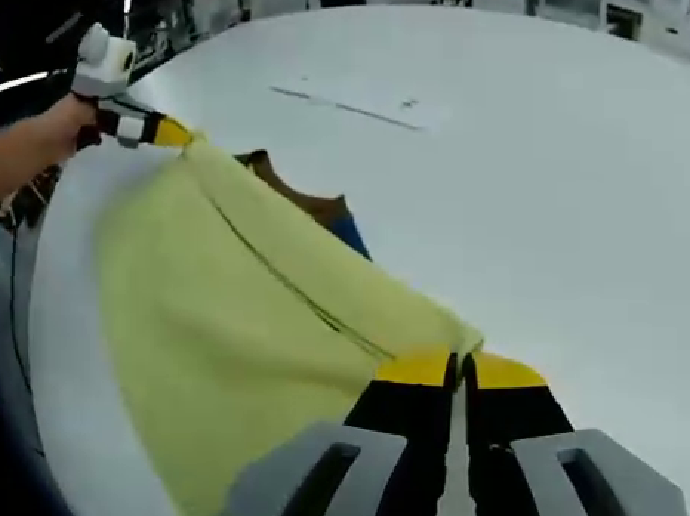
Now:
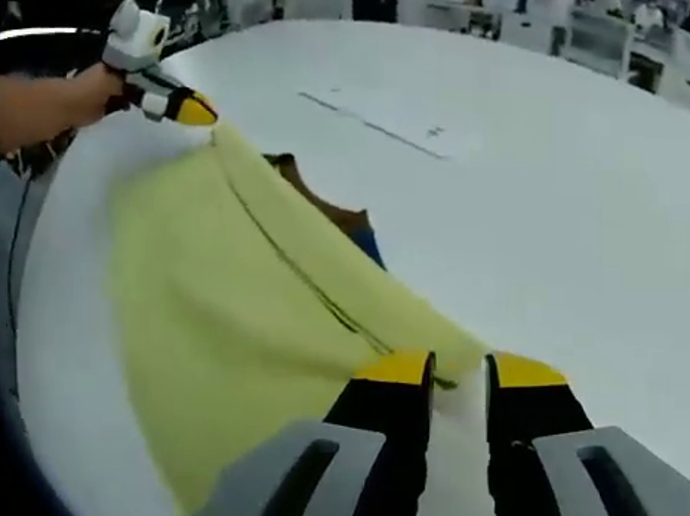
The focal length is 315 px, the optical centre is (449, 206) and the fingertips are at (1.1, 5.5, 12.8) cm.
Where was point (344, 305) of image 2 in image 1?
[326, 304]
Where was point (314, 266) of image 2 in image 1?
[294, 268]
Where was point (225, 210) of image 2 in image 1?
[206, 224]
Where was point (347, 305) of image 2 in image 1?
[329, 303]
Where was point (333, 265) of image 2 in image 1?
[313, 261]
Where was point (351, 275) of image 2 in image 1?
[332, 270]
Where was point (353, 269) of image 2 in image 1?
[333, 263]
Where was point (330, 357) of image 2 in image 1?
[318, 360]
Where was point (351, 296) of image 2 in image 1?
[333, 293]
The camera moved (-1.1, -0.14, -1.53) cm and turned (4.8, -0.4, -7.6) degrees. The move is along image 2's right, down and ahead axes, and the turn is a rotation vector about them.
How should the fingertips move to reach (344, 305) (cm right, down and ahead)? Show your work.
Same point in image 1: (326, 304)
Lens distortion: too large to triangulate
Depth ≈ 15.8 cm
Right of the camera ≈ -5.7 cm
Down from the camera ≈ 5.3 cm
Offset = (right, down, depth) - fingertips = (-5.7, 5.3, 15.8) - (1.1, 5.5, 12.8) = (-6.8, -0.2, 3.0) cm
If I closed now, would that point be between the fingertips? no
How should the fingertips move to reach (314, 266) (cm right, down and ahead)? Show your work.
Same point in image 1: (294, 268)
Lens distortion: too large to triangulate
Depth ≈ 17.7 cm
Right of the camera ≈ -8.3 cm
Down from the camera ≈ 3.7 cm
Offset = (right, down, depth) - fingertips = (-8.3, 3.7, 17.7) - (1.1, 5.5, 12.8) = (-9.4, -1.8, 4.9) cm
If I closed now, would that point be between the fingertips? no
